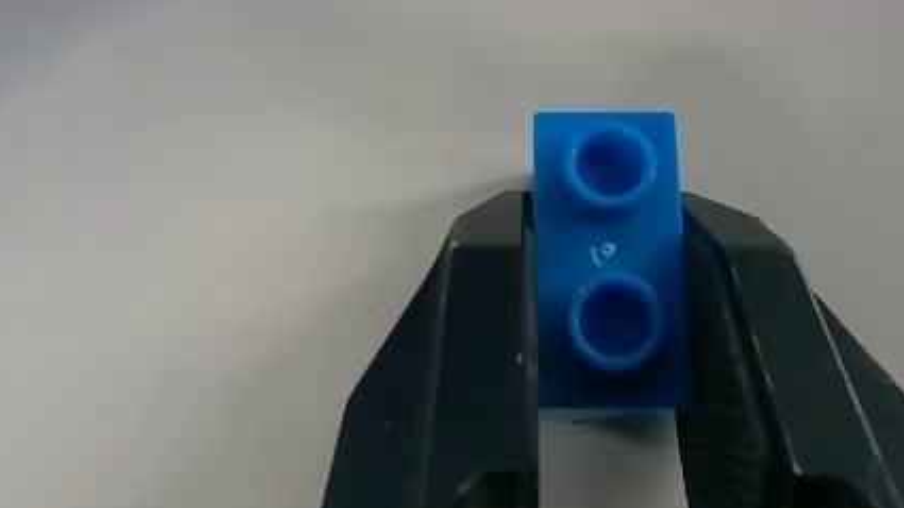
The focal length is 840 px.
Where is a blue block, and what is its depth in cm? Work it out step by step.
Pixel: (607, 166)
Edge pixels: (602, 113), (615, 412)
Apparent size = sqrt((615 - 602)^2 + (412 - 113)^2) = 299 px
Actual size: about 3.1 cm
Depth = focal length * actual size / apparent size = 840 * 3.1 / 299 = 8.7 cm
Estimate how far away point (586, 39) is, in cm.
12.1
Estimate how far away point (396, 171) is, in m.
0.115
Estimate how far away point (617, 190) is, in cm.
8.9
